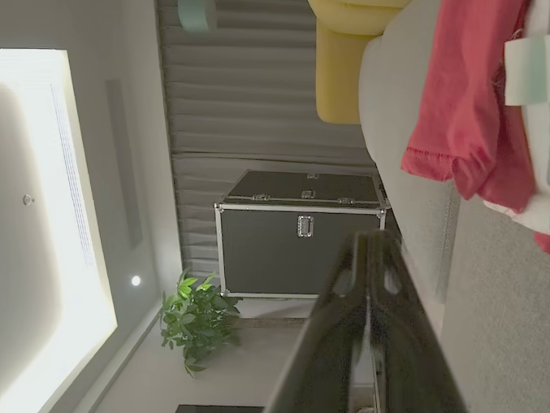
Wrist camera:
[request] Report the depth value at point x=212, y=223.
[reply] 405.1 cm.
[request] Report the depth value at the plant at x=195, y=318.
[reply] 338.9 cm.
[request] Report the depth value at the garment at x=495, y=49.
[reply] 15.4 cm.
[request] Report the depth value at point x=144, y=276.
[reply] 418.5 cm.
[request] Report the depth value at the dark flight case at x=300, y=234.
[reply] 277.4 cm.
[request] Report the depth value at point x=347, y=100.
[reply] 268.3 cm.
